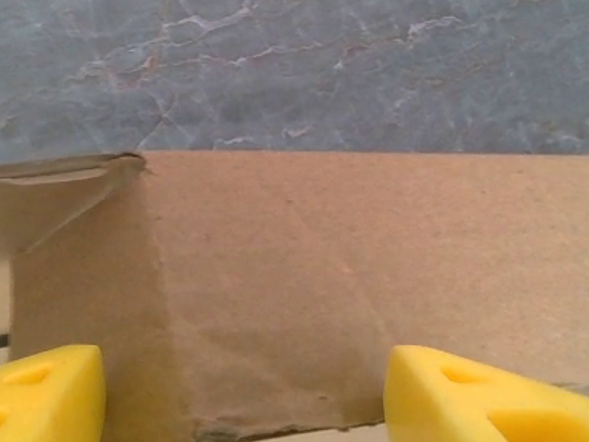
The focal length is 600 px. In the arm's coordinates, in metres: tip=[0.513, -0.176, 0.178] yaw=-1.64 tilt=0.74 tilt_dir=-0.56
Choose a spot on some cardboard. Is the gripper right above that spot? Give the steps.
Cardboard: at (246, 286)
Spot straight below the gripper: (244, 373)
Error right in the picture: about 0.001 m
Error up in the picture: about 0.013 m
Picture right, in the arm's axes = (cos(yaw), sin(yaw)) = (cos(-1.64), sin(-1.64)) = (-0.069, -0.998)
Picture up, in the arm's axes = (-sin(yaw), cos(yaw)) = (0.998, -0.069)
Move = error right * picture right + error up * picture up = 0.001 * (-0.069, -0.998) + 0.013 * (0.998, -0.069) = (0.013, -0.002) m
Target = tip + move = (0.513, -0.176) + (0.013, -0.002) = (0.526, -0.178) m
Distance to move = sqrt(0.013^2 + (-0.002)^2) = 0.013 m
Lined up (within 0.02 m)? 0.013 < 0.02, so yes
